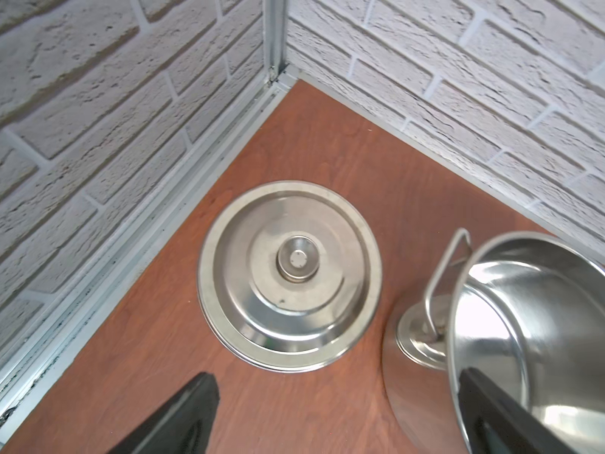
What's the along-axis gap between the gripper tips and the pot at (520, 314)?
~0.215 m.

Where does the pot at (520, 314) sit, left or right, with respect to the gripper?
Right.

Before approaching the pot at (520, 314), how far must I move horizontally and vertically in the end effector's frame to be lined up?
Right by 0.261 m, down by 0.177 m.

